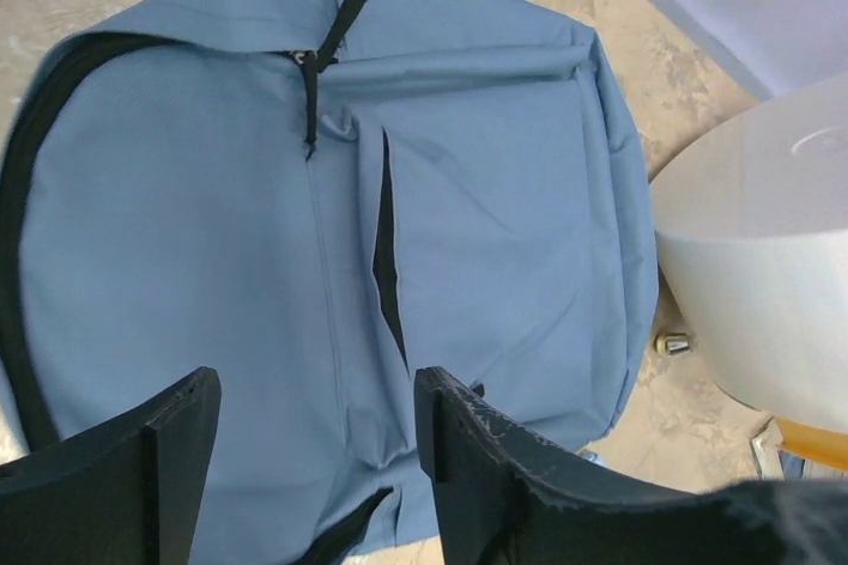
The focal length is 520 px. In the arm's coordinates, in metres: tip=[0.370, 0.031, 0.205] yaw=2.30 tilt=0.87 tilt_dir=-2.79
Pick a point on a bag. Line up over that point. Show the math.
Bag: pixel (319, 200)
Spot straight below the gripper: (232, 330)
Error right in the picture ≈ 0.053 m
Error up in the picture ≈ 0.072 m
Picture right, in the arm's axes = (cos(yaw), sin(yaw)) = (cos(2.30), sin(2.30)) = (-0.666, 0.746)
Picture up, in the arm's axes = (-sin(yaw), cos(yaw)) = (-0.746, -0.666)
Move = error right × picture right + error up × picture up = 0.053 × (-0.666, 0.746) + 0.072 × (-0.746, -0.666) = (-0.089, -0.008) m
Target = tip + move = (0.370, 0.031) + (-0.089, -0.008) = (0.281, 0.023) m
Length of the move = √((-0.089)² + (-0.008)²) = 0.089 m
Lined up already (within 0.02 m)? 0.089 ≥ 0.02, so no
